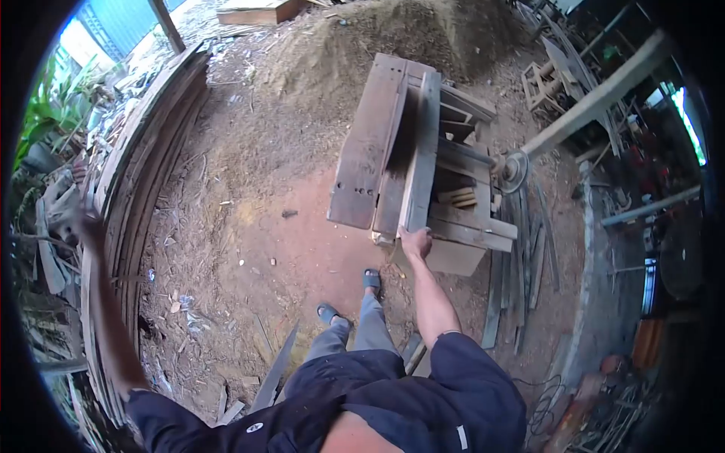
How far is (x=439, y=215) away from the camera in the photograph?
2.710 feet

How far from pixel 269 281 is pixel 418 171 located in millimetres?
1135

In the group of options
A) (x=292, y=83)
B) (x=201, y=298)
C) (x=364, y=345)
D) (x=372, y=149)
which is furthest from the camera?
(x=292, y=83)

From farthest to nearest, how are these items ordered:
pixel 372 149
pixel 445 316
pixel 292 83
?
pixel 292 83 → pixel 372 149 → pixel 445 316

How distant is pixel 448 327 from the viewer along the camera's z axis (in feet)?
1.347

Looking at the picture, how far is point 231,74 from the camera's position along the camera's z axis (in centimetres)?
168.2

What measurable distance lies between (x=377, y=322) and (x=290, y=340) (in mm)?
681

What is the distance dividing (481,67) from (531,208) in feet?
5.651

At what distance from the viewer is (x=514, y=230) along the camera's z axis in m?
0.855

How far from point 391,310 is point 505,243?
84.9 centimetres

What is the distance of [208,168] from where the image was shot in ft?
4.760

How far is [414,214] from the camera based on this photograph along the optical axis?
706mm

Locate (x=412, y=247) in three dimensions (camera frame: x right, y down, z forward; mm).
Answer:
(134, 62, 633)

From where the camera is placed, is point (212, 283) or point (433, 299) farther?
point (212, 283)

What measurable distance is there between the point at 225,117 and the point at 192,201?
77.1 cm

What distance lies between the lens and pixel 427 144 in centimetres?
77.1

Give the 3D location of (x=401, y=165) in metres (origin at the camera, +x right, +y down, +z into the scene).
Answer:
(0.141, -0.219, 0.831)

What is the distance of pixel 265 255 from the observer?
1.386 m

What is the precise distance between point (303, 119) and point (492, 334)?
7.136 ft

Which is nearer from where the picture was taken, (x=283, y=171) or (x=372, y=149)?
(x=372, y=149)

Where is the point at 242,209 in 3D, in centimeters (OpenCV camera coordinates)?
(-84.4, -10.7, 145.7)

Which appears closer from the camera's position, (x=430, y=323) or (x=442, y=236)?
(x=430, y=323)

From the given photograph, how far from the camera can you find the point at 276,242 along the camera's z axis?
1.401m
